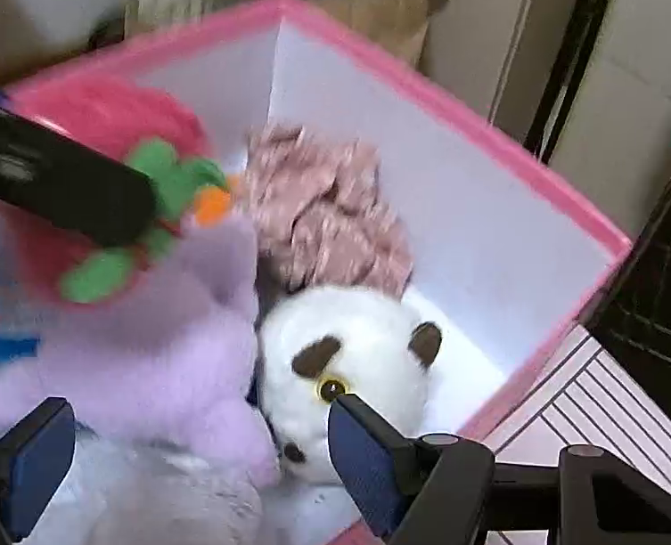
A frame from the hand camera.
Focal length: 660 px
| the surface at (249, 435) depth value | 217 mm. |
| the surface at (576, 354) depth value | 350 mm. |
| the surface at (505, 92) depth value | 1212 mm. |
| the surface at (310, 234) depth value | 292 mm. |
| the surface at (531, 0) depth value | 1064 mm. |
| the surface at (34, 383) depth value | 219 mm. |
